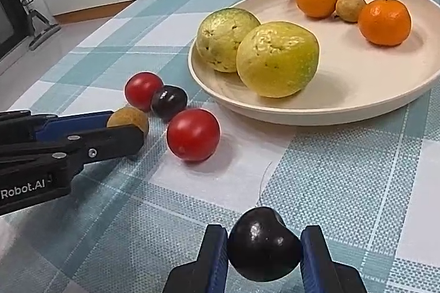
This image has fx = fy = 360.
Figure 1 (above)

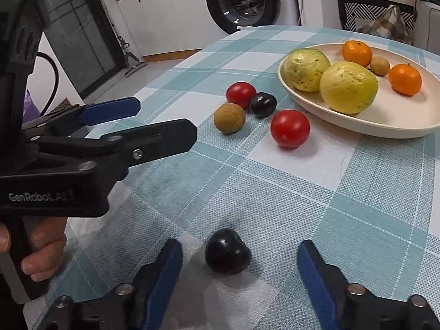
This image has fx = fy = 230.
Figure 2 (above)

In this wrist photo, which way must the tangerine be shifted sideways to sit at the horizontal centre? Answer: left
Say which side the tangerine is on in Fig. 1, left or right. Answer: right
